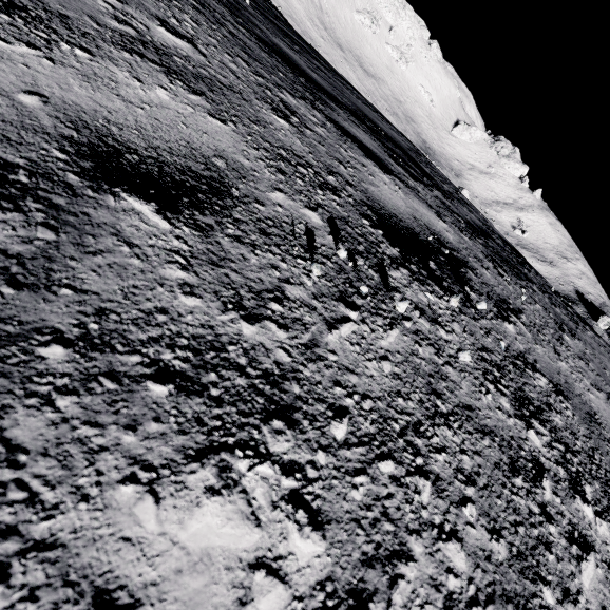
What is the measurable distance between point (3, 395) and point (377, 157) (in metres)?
2.72

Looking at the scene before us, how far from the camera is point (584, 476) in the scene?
1.49 meters

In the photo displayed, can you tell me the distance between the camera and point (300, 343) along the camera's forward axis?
2.89 feet

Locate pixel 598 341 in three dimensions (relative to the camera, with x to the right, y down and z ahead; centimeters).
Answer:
(368, 46, 434)

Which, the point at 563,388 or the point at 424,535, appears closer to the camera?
the point at 424,535

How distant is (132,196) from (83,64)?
1.81 feet

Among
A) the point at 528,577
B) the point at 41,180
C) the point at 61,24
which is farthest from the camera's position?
the point at 61,24

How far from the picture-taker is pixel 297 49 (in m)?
4.43

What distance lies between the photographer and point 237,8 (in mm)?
3296

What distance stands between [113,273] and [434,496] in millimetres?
926

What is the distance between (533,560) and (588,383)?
211 centimetres

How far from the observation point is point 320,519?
0.64 m

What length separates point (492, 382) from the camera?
148 centimetres

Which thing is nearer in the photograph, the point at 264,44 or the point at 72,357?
the point at 72,357

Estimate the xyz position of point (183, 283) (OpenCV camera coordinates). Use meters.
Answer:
(-0.29, -0.05, 0.78)

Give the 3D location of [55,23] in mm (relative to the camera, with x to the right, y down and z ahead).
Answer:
(-787, -883, 1073)

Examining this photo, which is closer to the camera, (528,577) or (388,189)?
(528,577)

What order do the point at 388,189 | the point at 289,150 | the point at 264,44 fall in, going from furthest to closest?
the point at 264,44 > the point at 388,189 > the point at 289,150

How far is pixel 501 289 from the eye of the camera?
2.54m

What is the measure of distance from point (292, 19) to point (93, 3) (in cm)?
10392

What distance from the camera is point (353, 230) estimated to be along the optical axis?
1509 mm

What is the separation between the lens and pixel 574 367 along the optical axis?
2524 mm

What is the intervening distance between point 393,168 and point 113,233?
2.57m
